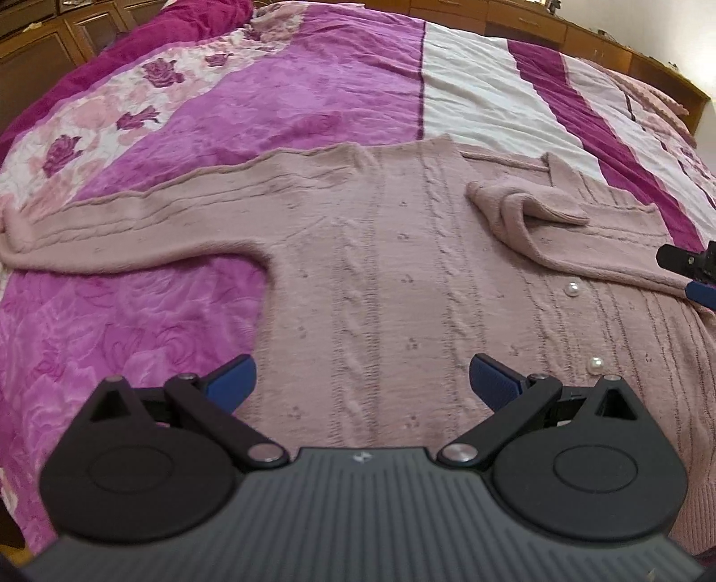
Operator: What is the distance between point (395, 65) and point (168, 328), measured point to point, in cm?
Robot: Around 69.5 cm, point to point.
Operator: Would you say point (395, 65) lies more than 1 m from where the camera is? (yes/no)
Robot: no
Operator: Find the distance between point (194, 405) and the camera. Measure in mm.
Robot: Roughly 74 mm.
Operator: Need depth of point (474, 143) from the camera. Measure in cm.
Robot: It's 40.5 cm away.
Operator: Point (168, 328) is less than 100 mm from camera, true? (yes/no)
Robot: no
